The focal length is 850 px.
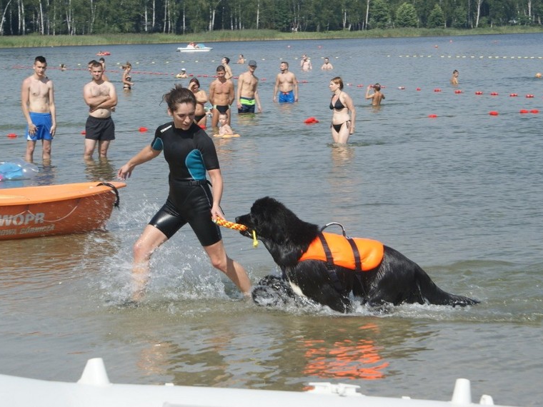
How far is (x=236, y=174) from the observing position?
44.9ft

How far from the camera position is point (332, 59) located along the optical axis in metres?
59.5

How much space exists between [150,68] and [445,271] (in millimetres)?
44748

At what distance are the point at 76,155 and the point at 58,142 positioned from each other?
2.34 meters

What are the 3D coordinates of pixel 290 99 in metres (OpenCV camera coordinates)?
(0.58, -3.21, 26.37)

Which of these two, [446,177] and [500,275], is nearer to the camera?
[500,275]

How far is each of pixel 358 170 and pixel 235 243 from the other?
5.04 meters

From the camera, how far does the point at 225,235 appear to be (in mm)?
9784

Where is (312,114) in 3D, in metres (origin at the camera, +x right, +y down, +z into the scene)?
(1.12, -2.42, 23.25)

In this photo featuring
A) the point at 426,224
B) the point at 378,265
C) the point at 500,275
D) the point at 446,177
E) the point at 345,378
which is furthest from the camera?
the point at 446,177

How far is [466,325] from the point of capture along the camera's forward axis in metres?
6.49

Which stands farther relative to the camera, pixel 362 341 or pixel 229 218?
pixel 229 218

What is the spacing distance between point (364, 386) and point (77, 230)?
532 centimetres

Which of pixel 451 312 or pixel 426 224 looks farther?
pixel 426 224

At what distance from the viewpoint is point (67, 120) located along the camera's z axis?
22957 millimetres

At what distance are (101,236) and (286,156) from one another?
6.40m

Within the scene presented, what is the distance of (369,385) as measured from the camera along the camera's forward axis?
5.24 metres

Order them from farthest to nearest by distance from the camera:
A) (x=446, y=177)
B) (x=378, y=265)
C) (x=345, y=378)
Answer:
(x=446, y=177) → (x=378, y=265) → (x=345, y=378)

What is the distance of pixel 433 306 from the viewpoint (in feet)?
21.9

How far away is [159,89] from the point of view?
34.2 meters

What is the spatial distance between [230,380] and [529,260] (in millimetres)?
4109

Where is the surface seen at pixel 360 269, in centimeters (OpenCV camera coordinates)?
(66, 49, 637)

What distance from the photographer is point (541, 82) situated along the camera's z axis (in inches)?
1311
